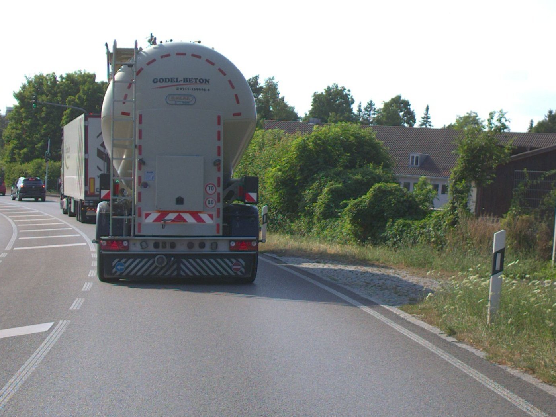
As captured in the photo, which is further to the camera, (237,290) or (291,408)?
(237,290)

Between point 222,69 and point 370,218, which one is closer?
point 222,69

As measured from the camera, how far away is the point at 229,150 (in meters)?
21.0

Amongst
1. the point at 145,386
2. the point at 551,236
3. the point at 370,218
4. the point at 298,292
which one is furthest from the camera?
the point at 370,218

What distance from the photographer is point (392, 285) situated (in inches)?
869

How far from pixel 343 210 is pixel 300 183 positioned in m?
2.75

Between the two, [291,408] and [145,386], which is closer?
[291,408]

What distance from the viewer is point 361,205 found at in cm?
4022

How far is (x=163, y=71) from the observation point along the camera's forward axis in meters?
21.1

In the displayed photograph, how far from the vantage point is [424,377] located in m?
11.2

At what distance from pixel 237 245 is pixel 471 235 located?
12.3 metres

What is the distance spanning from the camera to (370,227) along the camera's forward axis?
119 feet

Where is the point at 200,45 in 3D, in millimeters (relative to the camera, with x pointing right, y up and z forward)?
(-1213, 2535, 21320)

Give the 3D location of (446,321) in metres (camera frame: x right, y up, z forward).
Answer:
(1.92, -1.28, 15.56)

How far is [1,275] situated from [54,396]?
1310 cm

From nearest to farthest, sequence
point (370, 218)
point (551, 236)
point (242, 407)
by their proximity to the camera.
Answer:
point (242, 407)
point (551, 236)
point (370, 218)

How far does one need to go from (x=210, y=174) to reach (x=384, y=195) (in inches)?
599

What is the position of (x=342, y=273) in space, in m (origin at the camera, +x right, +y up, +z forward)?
(1.18, -1.18, 25.10)

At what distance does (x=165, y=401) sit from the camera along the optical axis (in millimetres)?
9799

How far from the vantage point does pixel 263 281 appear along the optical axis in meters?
21.4

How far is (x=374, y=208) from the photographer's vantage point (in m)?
35.5

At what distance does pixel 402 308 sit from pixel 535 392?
23.3ft

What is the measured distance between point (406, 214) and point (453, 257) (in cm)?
655
